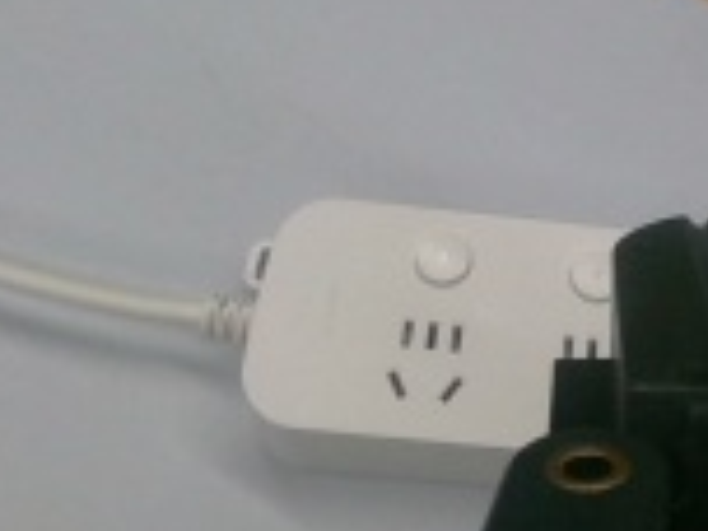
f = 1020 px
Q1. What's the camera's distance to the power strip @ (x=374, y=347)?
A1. Around 27 centimetres.

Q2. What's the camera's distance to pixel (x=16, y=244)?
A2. Around 33 centimetres.

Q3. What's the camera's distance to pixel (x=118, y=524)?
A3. Around 28 centimetres.

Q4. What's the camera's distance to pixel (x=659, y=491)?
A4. Around 7 centimetres.

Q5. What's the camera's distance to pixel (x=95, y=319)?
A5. Around 31 centimetres.

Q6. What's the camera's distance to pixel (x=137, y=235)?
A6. Around 33 centimetres.

